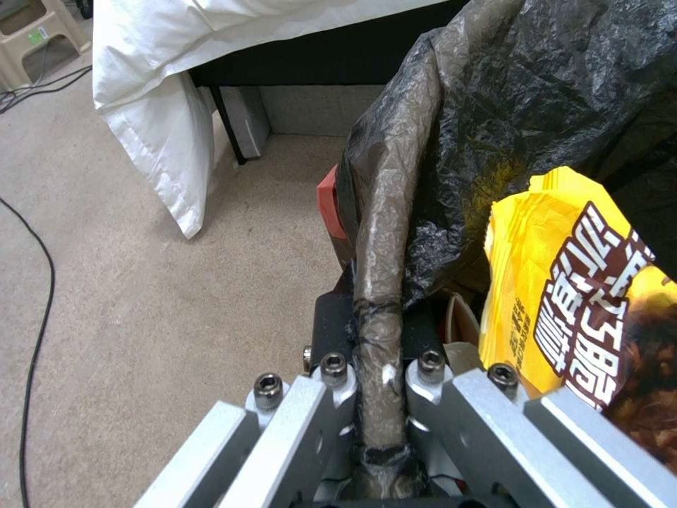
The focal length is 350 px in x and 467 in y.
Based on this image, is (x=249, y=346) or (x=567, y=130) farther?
(x=249, y=346)

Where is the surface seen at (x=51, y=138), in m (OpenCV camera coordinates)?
(-0.995, -0.303, 1.187)

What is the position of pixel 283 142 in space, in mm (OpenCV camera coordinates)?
(-145, -227, 927)

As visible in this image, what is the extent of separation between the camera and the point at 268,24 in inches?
22.98

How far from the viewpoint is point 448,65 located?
0.140 m

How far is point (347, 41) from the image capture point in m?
0.591

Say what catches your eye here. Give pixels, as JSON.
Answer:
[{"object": "yellow snack wrapper", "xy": [579, 296]}]

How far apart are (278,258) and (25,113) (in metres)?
1.310

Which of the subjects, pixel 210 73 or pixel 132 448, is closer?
pixel 132 448

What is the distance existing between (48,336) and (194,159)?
421 millimetres

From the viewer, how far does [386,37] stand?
56.3 cm

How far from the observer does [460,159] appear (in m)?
0.139

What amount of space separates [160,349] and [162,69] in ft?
1.284

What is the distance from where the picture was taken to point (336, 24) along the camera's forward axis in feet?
1.815

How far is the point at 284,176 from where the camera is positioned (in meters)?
0.856

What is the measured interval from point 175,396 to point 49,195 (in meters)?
0.759

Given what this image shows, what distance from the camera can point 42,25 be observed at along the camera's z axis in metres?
1.488

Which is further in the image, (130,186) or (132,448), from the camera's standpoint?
(130,186)
